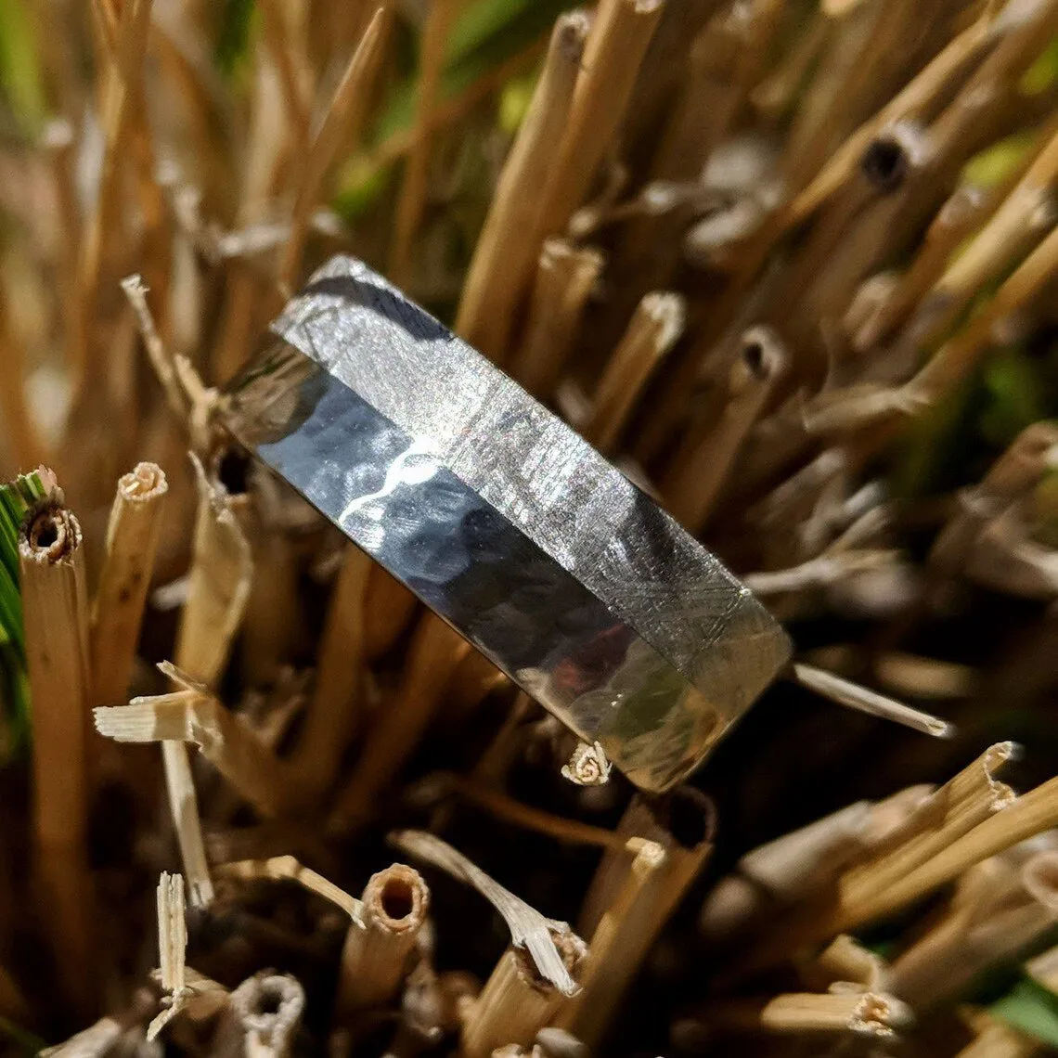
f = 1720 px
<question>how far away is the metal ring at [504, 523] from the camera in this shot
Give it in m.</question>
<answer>0.059 m</answer>
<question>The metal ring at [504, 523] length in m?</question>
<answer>0.021 m</answer>
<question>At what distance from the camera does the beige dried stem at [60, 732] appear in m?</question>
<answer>0.063 m</answer>
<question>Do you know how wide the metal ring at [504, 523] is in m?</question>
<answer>0.008 m</answer>
